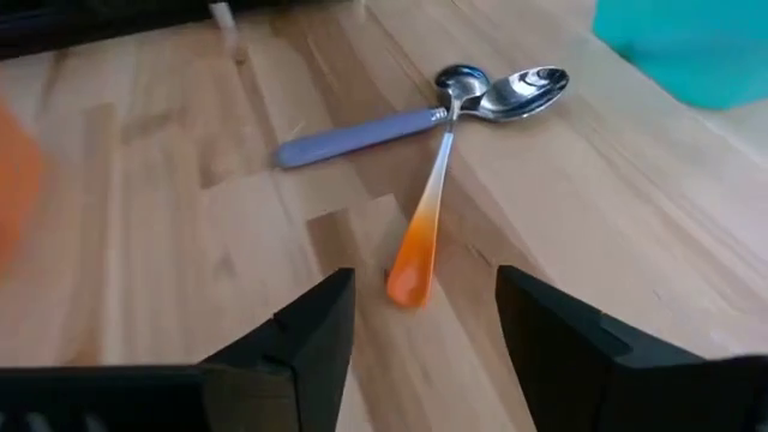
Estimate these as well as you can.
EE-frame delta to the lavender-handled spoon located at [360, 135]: 0.03m left; 0.02m up; 0.11m forward
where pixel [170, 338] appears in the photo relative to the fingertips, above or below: below
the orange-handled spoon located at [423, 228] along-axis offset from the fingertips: 0.06m
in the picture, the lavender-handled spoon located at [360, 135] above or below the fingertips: above
